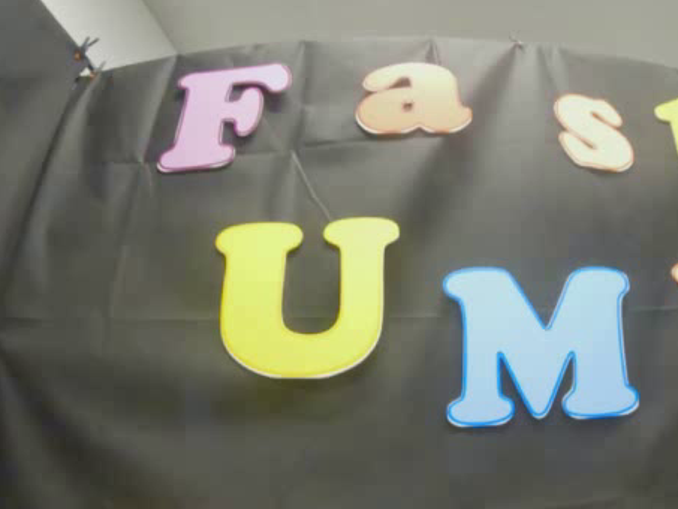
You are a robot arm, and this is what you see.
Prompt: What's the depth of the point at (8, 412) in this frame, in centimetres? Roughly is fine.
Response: Maybe 77 centimetres.

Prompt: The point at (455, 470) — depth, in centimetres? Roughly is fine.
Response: That's 72 centimetres.

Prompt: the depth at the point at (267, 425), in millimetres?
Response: About 788 millimetres from the camera.

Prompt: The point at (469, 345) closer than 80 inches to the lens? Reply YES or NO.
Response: YES

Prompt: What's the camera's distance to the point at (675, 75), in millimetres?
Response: Its depth is about 1180 millimetres.

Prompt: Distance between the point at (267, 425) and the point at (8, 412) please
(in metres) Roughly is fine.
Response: Just about 0.56 metres.

